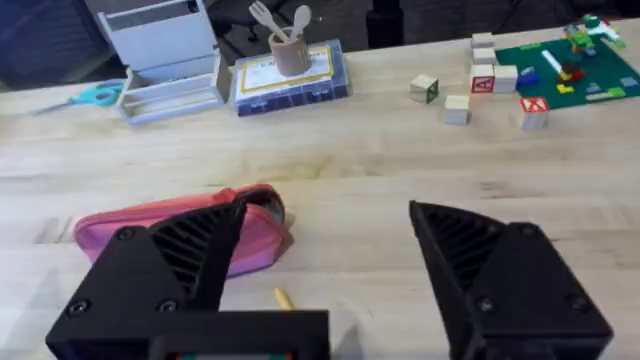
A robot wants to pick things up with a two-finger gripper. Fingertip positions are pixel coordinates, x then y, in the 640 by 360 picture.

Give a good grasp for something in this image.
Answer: [[398, 97], [449, 93]]

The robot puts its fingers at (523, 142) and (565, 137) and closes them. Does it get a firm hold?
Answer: No

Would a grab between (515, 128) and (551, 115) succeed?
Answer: Yes

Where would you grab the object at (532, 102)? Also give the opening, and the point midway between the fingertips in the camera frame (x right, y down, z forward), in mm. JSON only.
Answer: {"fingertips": [[509, 120], [551, 116]], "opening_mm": 52, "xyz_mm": [276, -75, 490]}

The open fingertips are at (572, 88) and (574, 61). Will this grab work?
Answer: Yes

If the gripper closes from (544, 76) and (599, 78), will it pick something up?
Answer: Yes

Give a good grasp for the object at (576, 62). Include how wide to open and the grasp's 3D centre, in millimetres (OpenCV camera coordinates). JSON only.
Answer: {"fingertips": [[548, 65], [590, 84]], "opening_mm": 64, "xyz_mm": [345, -142, 516]}

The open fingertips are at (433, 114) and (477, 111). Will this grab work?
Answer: Yes

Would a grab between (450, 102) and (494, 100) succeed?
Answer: No

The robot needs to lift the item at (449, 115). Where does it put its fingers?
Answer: [[437, 113], [475, 116]]

